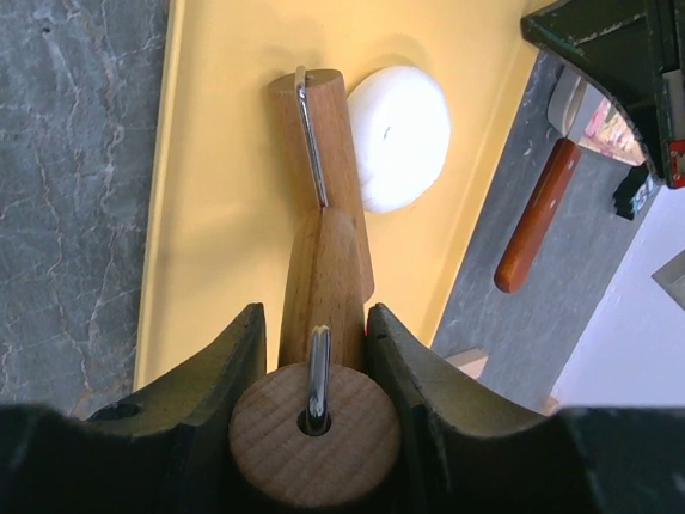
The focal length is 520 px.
<question>which one closer to camera, the spot at 79,14 or the spot at 297,366?</question>
<answer>the spot at 297,366</answer>
<question>I wonder if the spot at 219,185 is further away from the camera than the spot at 505,344.</question>
<answer>no</answer>
<question>Estimate the distance between the camera and the spot at 66,142. Roughly is fine.</question>
<answer>0.17 m</answer>
<question>what's the real distance the spot at 505,344 to the spot at 79,14
Roughly is fine.</question>
<answer>0.48 m</answer>
